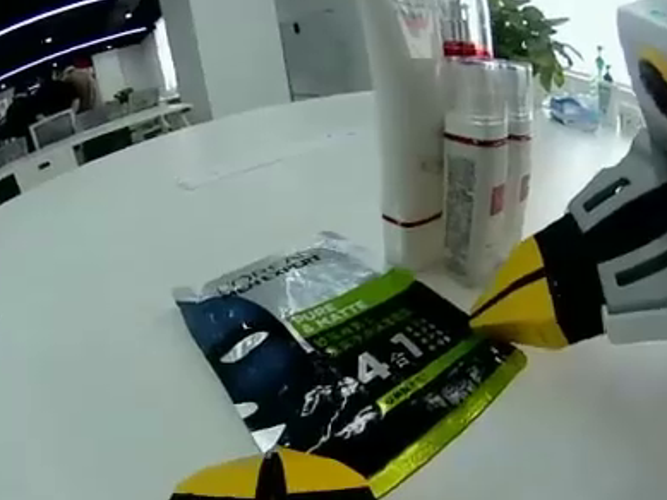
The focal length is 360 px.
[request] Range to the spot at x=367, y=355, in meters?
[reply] 0.153 meters
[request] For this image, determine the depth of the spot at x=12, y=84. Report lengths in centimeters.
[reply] 280.6 centimeters
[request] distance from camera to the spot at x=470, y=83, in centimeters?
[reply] 15.3 centimeters
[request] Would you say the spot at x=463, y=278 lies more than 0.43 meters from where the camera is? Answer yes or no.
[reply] no
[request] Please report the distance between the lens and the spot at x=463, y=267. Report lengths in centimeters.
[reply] 19.4 centimeters
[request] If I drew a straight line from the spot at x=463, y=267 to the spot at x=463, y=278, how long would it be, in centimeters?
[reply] 0.7 centimeters
